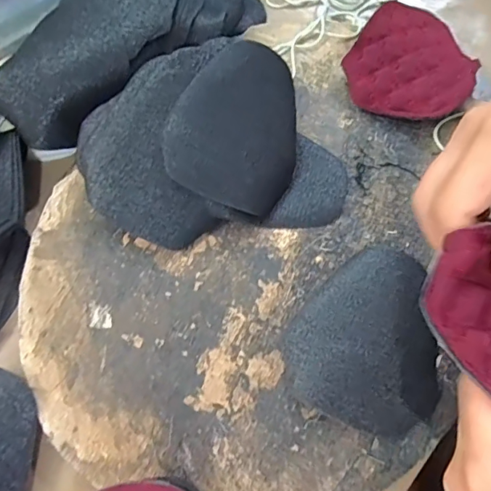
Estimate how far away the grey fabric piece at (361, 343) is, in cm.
26.6
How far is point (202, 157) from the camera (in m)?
0.268
